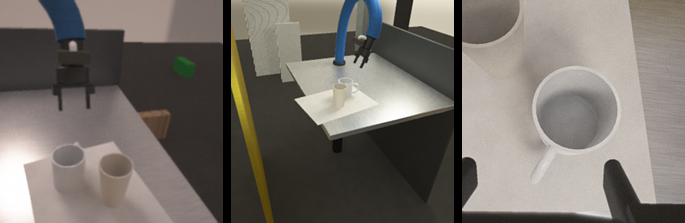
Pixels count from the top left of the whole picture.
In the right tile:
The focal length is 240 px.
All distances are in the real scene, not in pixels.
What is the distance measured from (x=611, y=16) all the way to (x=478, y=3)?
6.74 inches

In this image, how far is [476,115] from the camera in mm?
273

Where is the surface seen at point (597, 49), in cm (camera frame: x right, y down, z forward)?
(3.1, -8.0, 30.6)

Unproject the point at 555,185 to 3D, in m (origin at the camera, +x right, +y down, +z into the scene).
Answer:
(-0.021, 0.083, 0.267)

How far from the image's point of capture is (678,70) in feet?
1.025

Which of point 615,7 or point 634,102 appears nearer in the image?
point 634,102

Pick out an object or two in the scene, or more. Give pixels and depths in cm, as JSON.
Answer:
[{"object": "mug", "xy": [573, 114], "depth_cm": 28.1}, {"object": "cup", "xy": [483, 30], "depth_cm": 25.8}]

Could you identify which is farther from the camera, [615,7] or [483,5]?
[615,7]

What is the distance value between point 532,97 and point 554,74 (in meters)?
0.090

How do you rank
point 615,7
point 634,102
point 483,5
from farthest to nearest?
point 615,7 → point 634,102 → point 483,5

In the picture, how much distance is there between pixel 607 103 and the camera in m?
0.232

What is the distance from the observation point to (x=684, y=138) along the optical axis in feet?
0.967

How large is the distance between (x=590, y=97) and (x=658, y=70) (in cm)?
10.7

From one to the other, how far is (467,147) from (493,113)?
1.87 inches

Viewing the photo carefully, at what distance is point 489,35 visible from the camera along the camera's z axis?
0.884 ft

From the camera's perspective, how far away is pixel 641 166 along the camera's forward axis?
0.923 ft

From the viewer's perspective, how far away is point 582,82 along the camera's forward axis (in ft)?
0.775

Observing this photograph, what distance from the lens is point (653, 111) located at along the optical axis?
29.8cm
